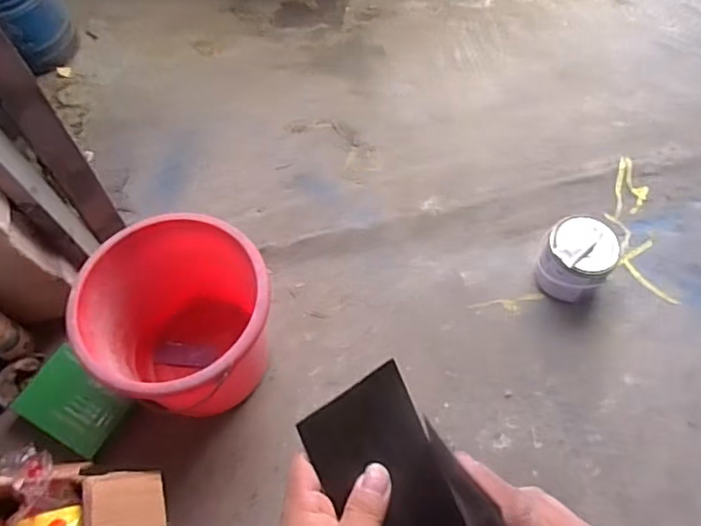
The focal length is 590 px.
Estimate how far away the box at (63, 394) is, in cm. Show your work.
Edge pixels: (35, 374), (109, 435)
Real size ≈ 21.2 cm
Size in the image = √((109 - 35)² + (435 - 374)²) = 96 px
Depth = focal length × real size / size in the image = 590 × 21.2 / 96 = 130.3 cm
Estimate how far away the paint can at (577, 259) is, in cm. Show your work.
Edge pixels: (573, 216), (573, 302)
Real size ≈ 20.6 cm
Size in the image = 302 - 216 = 86 px
Depth = focal length × real size / size in the image = 590 × 20.6 / 86 = 141.3 cm
